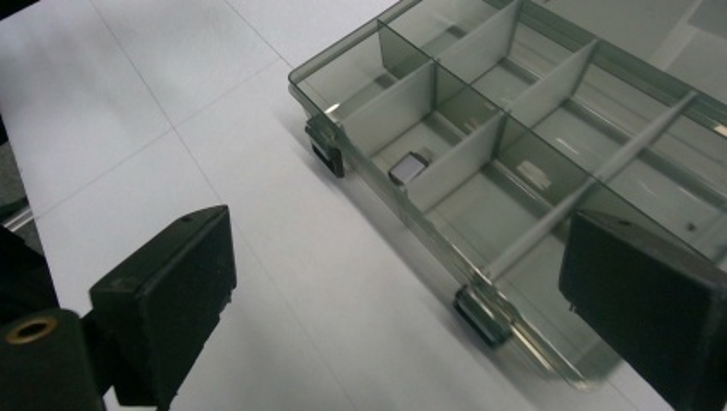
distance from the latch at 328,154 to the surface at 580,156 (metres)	0.136
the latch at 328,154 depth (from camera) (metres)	0.197
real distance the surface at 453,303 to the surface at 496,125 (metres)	0.085
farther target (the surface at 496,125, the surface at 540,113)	surface at 540,113
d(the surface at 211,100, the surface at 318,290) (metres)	0.164
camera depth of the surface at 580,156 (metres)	0.201
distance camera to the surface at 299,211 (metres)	0.215
